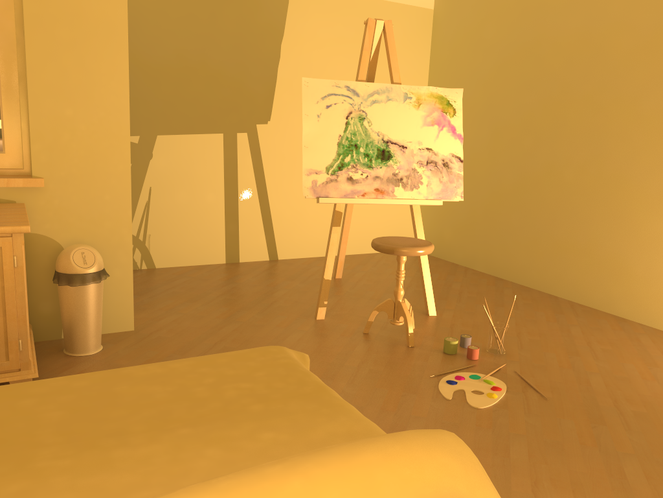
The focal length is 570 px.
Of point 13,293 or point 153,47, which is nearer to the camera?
point 13,293

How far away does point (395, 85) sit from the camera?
141 inches

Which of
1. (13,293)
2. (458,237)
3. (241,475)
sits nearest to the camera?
(241,475)

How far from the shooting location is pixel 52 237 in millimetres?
2887

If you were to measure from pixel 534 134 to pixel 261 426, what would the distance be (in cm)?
375

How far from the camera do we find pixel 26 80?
2.73 m

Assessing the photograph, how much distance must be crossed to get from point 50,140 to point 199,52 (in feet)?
6.32

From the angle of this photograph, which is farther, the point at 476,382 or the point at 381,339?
the point at 381,339

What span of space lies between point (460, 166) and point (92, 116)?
2.18m

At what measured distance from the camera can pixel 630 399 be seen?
262 centimetres

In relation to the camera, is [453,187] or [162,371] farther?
[453,187]

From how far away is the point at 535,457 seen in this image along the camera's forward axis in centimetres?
209

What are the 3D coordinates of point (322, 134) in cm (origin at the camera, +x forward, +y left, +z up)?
(346, 5, 69)

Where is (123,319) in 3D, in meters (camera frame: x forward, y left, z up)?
(3.14, 1.14, -0.38)

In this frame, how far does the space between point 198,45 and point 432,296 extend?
2.60 metres

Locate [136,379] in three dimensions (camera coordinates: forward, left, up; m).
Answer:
(1.60, 0.54, -0.36)

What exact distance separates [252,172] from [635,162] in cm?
286

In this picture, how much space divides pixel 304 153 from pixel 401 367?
1.39 m

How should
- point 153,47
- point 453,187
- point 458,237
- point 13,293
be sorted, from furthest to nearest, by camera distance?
1. point 458,237
2. point 153,47
3. point 453,187
4. point 13,293

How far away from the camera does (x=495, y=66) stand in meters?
4.74

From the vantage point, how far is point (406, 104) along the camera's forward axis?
11.8 feet

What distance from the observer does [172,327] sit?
326cm

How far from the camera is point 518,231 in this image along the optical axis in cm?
463
